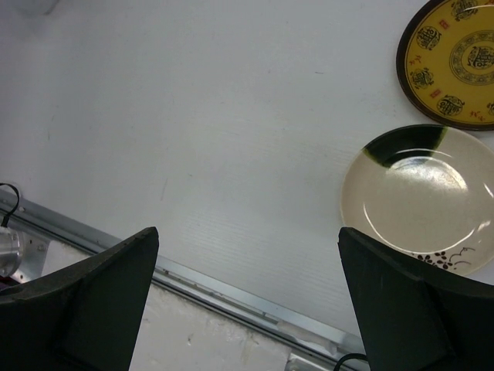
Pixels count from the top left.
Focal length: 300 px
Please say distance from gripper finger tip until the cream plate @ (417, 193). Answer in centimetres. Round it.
23
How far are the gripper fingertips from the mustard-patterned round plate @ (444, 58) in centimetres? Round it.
29
